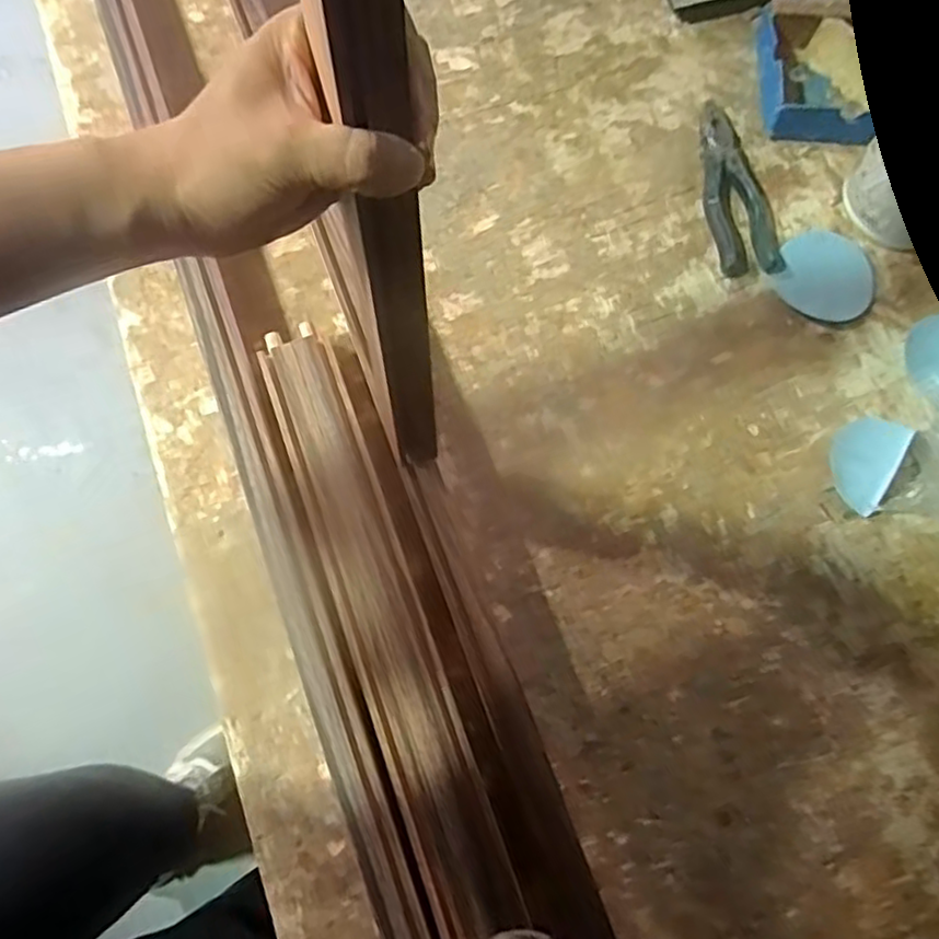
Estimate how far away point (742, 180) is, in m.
0.679
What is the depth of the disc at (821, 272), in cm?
66.8
